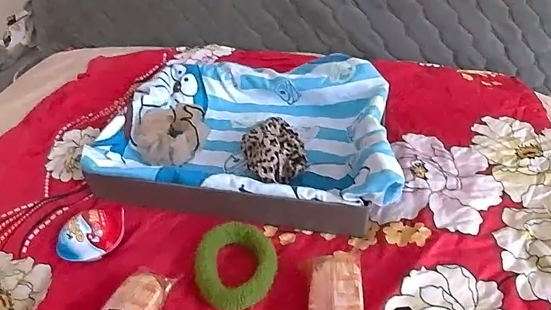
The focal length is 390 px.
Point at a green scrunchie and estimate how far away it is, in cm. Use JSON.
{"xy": [228, 299], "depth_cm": 28.0}
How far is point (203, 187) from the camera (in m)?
0.350
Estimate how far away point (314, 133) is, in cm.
44.5
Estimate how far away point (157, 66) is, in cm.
60.5
